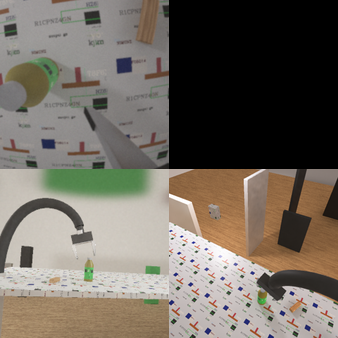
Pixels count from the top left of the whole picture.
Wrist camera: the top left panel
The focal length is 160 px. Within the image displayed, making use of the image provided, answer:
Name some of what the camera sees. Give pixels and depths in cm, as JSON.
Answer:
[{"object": "bottle", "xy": [28, 84], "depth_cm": 16.3}, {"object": "block", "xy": [148, 20], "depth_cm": 24.6}]

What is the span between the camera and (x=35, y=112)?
309 millimetres

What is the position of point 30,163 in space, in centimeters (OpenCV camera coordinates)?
(-11.9, 20.5, 34.8)

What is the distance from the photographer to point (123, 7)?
0.854 feet

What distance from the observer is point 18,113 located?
0.311 m

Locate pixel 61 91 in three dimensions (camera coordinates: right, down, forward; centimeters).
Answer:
(-4.4, 1.3, 29.8)

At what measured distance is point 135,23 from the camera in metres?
0.268

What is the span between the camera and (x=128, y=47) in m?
0.279

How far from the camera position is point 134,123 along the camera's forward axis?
12.50 inches

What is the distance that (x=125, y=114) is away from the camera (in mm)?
312

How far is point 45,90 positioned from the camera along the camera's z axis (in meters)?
0.187
